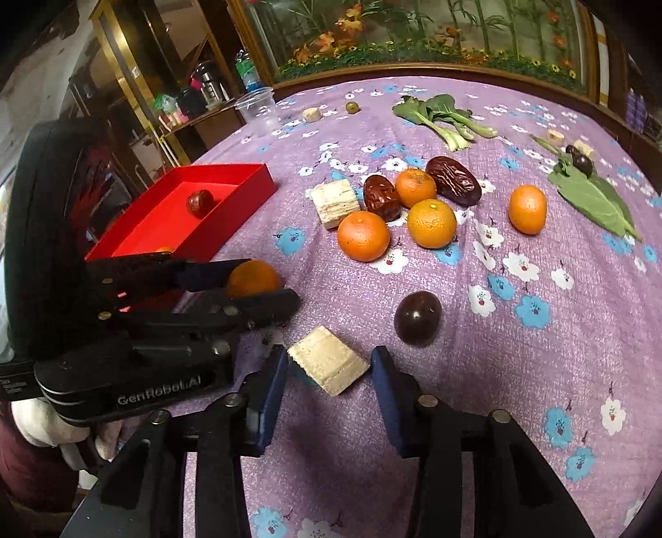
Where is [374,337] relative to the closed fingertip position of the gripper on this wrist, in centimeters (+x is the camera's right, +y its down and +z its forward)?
(2.4, -0.9, 0.5)

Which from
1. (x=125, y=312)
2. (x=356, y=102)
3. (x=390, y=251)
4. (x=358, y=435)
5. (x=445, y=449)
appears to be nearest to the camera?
(x=445, y=449)

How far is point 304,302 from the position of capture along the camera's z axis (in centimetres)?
16.0

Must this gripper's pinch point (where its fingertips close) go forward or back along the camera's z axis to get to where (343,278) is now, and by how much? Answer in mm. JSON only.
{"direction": "forward", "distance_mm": 35}

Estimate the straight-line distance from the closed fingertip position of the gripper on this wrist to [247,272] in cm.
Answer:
7.2

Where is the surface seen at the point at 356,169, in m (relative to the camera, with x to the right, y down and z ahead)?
(0.030, -0.119, 0.241)

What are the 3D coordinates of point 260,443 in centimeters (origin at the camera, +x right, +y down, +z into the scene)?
(-2.0, 4.7, 6.4)

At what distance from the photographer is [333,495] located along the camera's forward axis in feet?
0.293

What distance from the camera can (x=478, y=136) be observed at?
0.235 meters

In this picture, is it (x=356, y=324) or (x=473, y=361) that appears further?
(x=356, y=324)

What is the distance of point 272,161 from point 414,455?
346 mm

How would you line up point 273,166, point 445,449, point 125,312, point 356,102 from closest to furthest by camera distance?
point 445,449 < point 125,312 < point 273,166 < point 356,102

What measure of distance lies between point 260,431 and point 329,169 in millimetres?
247

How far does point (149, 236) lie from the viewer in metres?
0.281

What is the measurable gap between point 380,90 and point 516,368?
0.577 m

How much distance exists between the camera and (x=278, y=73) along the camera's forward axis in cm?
108.6

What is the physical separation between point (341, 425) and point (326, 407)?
0.49 inches

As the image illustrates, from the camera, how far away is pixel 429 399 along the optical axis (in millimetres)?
76

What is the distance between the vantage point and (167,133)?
1.453 m

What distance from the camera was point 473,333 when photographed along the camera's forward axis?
0.388 ft

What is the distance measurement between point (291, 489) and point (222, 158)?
1.543 ft

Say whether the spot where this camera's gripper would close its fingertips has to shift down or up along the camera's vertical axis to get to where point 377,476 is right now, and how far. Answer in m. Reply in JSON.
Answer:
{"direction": "down", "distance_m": 0.051}

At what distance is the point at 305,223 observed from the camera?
20.7 cm

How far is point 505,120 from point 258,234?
407mm

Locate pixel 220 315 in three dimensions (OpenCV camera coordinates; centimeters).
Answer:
(-4.8, 1.4, 10.7)

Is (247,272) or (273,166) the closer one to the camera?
(247,272)

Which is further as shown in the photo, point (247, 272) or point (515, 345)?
point (247, 272)
